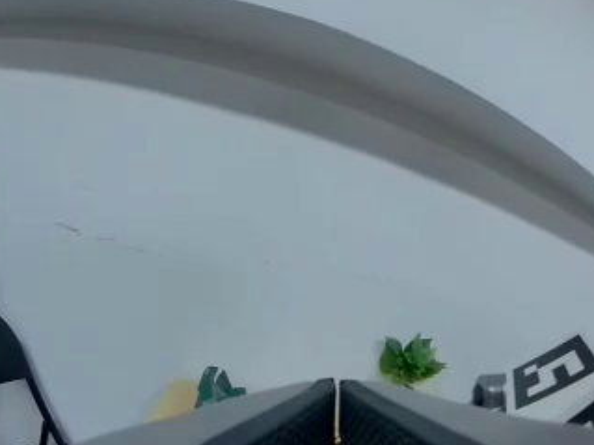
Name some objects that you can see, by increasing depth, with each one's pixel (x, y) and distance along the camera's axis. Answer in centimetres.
1. dark green object: [215, 386]; 43.2 cm
2. yellow object: [179, 397]; 47.8 cm
3. green plant: [416, 362]; 65.5 cm

